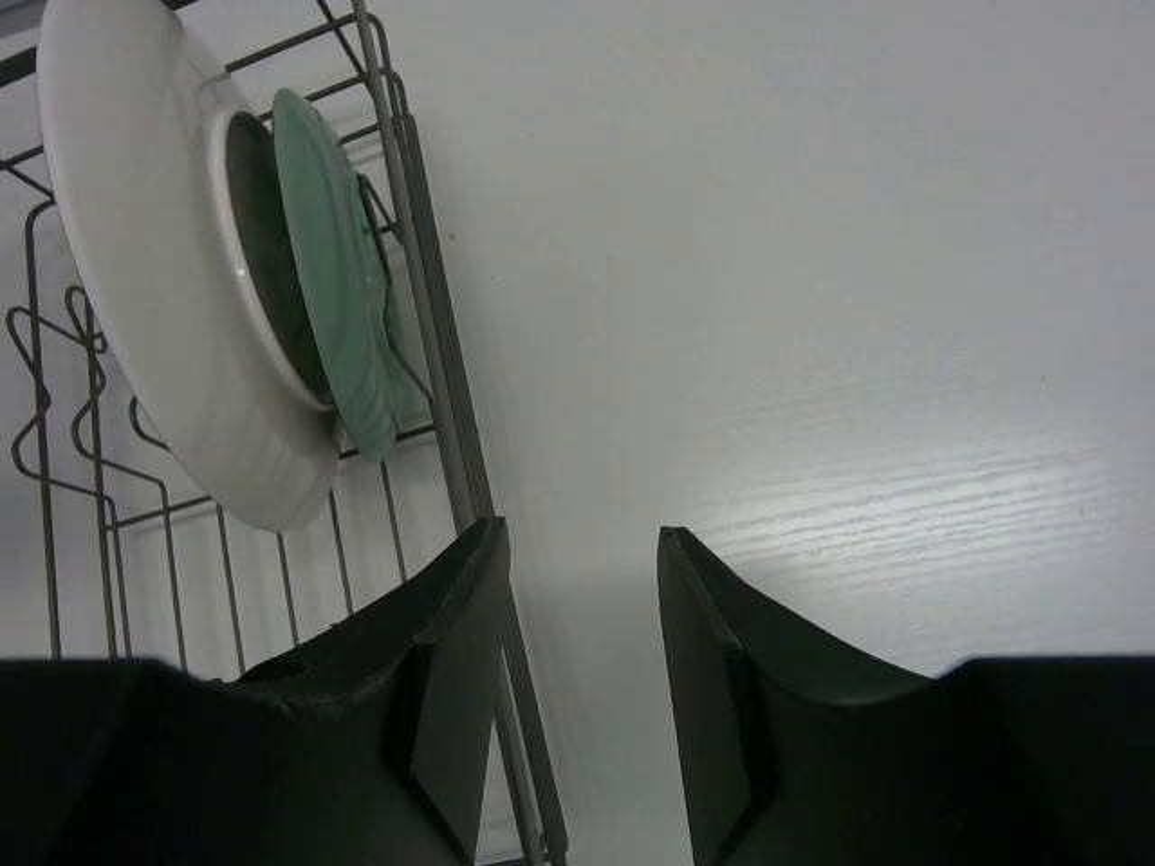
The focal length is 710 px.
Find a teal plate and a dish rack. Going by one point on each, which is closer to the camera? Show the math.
Teal plate: pixel (347, 280), depth ≈ 24.7 cm
Dish rack: pixel (42, 332), depth ≈ 42.2 cm
Comparison: 24.7 < 42.2
Closer to the camera: teal plate
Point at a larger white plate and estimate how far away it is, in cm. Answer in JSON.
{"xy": [134, 91], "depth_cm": 20.4}
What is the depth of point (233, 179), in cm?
22.3
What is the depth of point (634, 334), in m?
0.343
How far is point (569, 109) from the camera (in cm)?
37.5
